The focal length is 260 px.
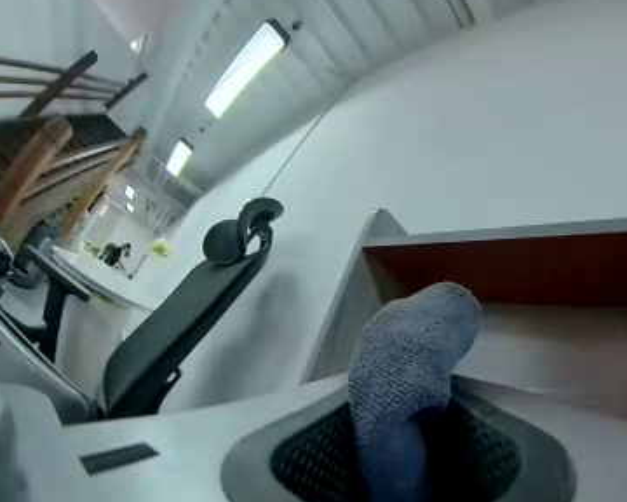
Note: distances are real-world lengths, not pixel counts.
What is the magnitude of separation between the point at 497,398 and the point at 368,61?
78.79 inches

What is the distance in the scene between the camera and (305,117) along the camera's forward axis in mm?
1888

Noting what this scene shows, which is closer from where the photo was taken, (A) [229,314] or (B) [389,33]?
(A) [229,314]

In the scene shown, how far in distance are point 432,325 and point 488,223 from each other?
0.314 meters

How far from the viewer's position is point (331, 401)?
81 millimetres

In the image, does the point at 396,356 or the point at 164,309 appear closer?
the point at 396,356

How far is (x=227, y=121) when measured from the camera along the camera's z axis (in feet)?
8.939

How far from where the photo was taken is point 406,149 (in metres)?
0.599

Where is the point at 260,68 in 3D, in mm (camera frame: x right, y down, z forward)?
(-416, -1173, 1602)

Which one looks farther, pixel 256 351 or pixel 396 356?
pixel 256 351

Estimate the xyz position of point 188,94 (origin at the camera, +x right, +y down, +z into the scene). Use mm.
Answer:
(-1409, -1597, 2632)

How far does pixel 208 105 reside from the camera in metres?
2.154

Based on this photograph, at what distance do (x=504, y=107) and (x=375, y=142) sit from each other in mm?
400

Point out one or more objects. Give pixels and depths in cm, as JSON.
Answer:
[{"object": "shelf", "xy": [544, 283], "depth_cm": 17.2}, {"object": "cloth", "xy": [406, 368], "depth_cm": 7.3}]

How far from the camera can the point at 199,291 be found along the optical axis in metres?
0.595

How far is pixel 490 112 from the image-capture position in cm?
44.5

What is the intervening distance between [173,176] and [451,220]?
182.17 inches

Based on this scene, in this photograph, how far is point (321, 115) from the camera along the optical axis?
1571 mm
